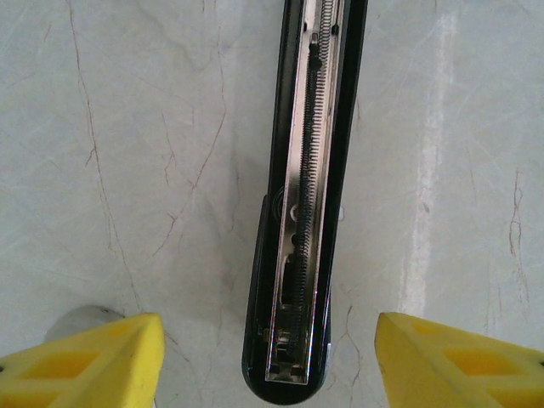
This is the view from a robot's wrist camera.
Input: What depth does the camera see the spot at (x=45, y=251) at? Answer in inches.
Output: 5.0 in.
Input: Distance of the spot at (x=529, y=215) from the lens? Answer in inches.
Output: 5.0 in.
Input: Depth of the spot at (x=162, y=318) from the viewer? Answer in inches.
Output: 5.1 in.
Input: Find the distance between the spot at (x=246, y=241) and the camera. Answer in inches.
Output: 5.0 in.
Input: How far from the camera would you say the spot at (x=244, y=352) is? Answer in inches.
Output: 4.2 in.
Input: In the actual world, the spot at (x=218, y=336) is how far from the spot at (x=246, y=241)? Answer in inches.
Output: 1.5 in.
